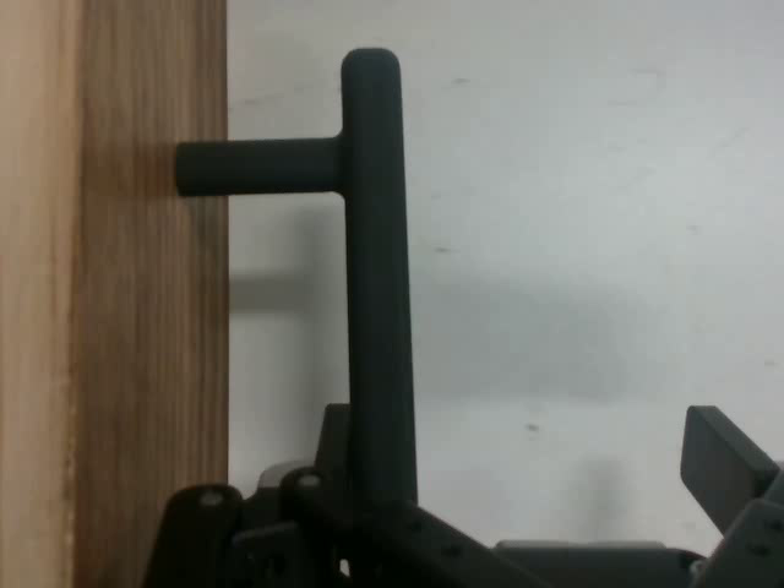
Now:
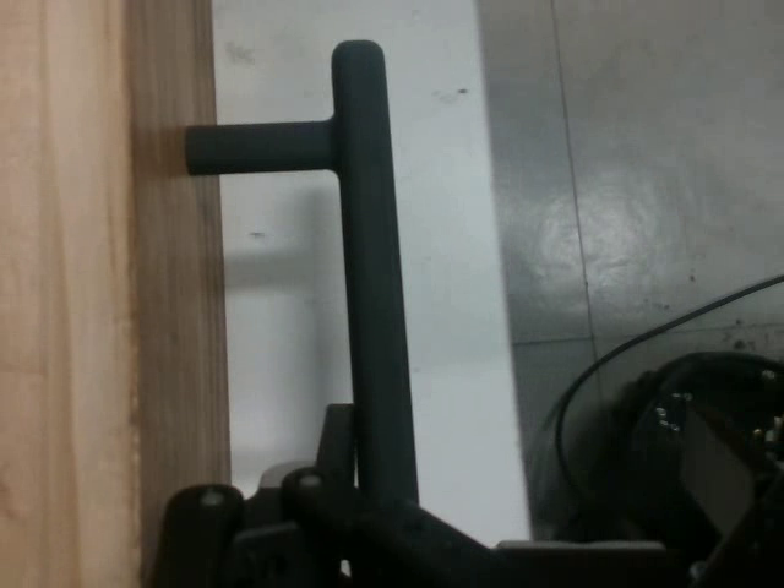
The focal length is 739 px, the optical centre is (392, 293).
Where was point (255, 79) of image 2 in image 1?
out of view
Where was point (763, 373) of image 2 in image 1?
out of view
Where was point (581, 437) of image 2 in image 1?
out of view
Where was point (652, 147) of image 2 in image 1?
out of view
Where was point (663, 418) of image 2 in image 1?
out of view
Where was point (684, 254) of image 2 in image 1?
out of view
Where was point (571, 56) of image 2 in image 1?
out of view
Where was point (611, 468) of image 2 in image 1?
out of view
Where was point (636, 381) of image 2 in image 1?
out of view
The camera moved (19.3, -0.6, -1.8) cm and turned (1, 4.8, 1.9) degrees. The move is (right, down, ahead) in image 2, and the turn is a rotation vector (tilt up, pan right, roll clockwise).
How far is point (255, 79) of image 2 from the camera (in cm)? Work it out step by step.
Match in image 1: out of view, so can't triangulate
Depth by eye ≈ 30.1 cm
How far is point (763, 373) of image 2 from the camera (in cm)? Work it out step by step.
Match in image 1: out of view, so can't triangulate
Depth by eye ≈ 79.6 cm
